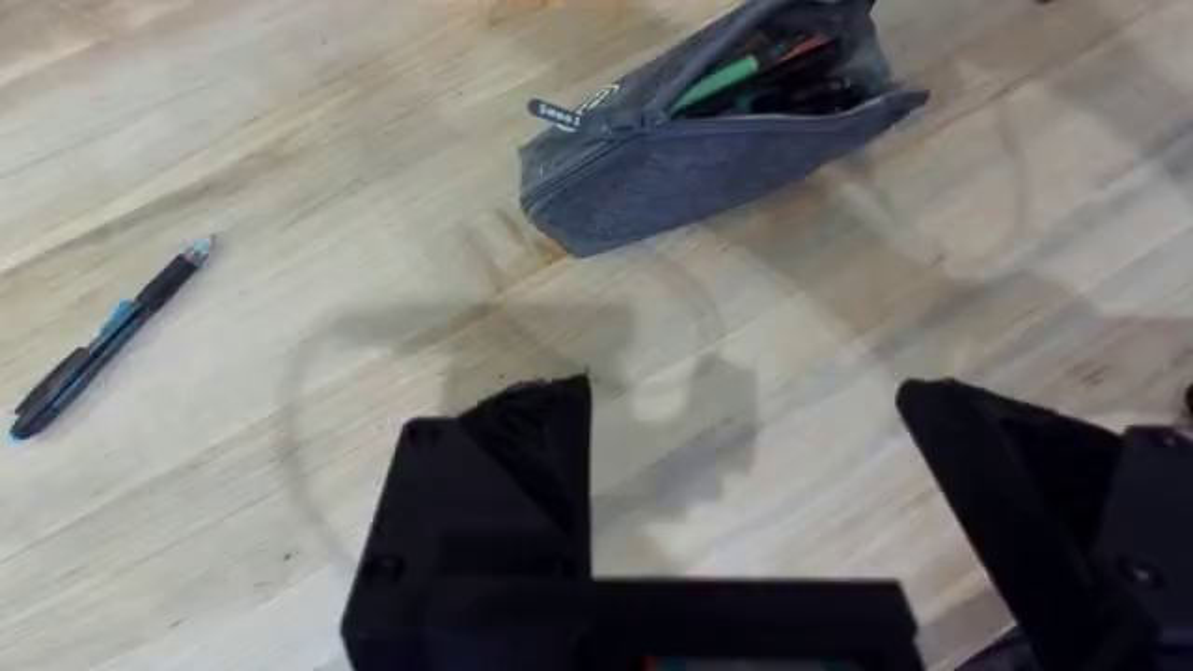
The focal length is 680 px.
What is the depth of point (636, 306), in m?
0.421
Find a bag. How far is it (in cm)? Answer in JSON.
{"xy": [718, 138], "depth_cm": 34.3}
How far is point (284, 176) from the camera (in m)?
0.392
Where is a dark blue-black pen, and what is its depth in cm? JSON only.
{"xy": [103, 345], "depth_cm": 36.9}
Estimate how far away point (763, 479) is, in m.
0.429
